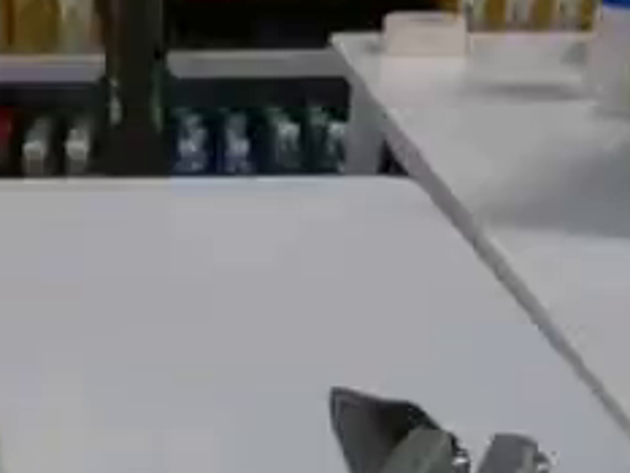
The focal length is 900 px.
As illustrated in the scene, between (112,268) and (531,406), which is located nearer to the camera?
(531,406)

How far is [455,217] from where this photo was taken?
0.70 metres

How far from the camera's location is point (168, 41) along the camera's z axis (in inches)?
53.58

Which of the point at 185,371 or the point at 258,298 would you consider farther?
the point at 258,298

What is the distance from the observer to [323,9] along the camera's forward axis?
4.740ft

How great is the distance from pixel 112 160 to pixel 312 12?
0.40 metres

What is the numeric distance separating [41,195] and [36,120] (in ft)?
3.14

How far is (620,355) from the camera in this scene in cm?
49.4

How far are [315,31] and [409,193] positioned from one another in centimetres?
81.8

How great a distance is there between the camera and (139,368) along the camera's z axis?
1.433 feet

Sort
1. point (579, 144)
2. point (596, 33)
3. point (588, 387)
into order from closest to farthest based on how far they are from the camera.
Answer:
point (588, 387) < point (579, 144) < point (596, 33)

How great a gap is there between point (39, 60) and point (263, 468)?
1110mm

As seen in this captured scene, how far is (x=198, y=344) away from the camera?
465 mm

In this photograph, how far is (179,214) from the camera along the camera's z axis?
625mm

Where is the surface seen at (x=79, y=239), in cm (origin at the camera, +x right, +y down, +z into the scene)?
(-15.4, 0.2, 57.2)

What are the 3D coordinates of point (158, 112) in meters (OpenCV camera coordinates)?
(-0.238, -0.187, 1.334)

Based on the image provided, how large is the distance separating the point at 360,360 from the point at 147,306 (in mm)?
123

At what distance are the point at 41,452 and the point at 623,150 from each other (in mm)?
618

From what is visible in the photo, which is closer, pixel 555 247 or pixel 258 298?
pixel 258 298

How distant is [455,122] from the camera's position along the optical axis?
892 millimetres

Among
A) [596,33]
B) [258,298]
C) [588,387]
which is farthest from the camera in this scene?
[596,33]

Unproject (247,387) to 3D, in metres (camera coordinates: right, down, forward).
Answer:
(-0.033, 0.072, 0.432)

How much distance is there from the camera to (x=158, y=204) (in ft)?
2.09
